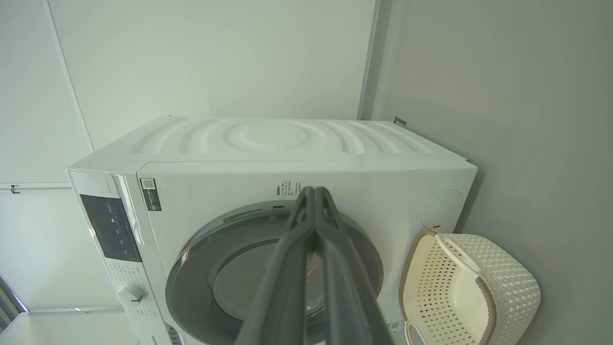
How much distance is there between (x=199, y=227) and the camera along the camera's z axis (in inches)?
17.49

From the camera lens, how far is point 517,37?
1.379 feet

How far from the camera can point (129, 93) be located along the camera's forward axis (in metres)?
0.820

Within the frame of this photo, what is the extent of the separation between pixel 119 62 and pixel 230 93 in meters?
0.371

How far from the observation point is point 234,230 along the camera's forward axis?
41.7cm

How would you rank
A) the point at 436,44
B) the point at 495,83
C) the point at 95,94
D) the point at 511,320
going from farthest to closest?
the point at 95,94
the point at 436,44
the point at 495,83
the point at 511,320

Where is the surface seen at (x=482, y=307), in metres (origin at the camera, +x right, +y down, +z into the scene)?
(0.376, 0.253, 0.486)

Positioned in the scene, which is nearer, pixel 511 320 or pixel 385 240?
pixel 511 320

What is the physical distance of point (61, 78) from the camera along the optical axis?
75.7cm

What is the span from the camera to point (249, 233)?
0.434 metres

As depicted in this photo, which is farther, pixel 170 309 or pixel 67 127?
pixel 67 127

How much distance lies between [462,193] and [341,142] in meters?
0.296

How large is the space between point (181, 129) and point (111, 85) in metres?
0.455

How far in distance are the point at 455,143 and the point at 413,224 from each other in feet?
0.786

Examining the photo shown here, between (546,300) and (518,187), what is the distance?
0.197 metres

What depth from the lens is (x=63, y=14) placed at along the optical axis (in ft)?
2.236

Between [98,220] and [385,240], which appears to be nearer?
[98,220]

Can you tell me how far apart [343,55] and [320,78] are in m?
0.117

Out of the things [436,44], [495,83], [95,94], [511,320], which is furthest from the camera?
[95,94]

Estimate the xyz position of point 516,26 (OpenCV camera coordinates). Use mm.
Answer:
(398, -306, 419)

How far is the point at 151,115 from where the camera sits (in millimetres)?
866

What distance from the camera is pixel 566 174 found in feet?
1.139

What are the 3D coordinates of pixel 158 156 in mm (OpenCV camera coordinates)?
(-275, -61, 439)
